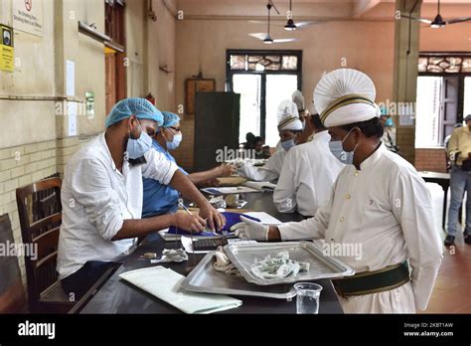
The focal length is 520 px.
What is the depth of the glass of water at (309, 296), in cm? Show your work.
Endpoints: (308, 281), (308, 313)
True span ≈ 8.9 cm
Span in the image = 313 - 281 = 32 px
Depth = focal length · true span / span in the image = 520 · 8.9 / 32 = 144.6 cm
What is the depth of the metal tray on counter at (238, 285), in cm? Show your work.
Endpoints: (182, 281), (295, 291)
True span ≈ 33.7 cm
Span in the image = √((295 - 182)² + (291 - 281)²) = 113 px
Depth = focal length · true span / span in the image = 520 · 33.7 / 113 = 155.1 cm
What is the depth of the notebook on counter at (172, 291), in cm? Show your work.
Endpoints: (119, 275), (241, 304)
True span ≈ 37.0 cm
Span in the image = √((241 - 119)² + (304 - 275)²) = 125 px
Depth = focal length · true span / span in the image = 520 · 37.0 / 125 = 153.9 cm
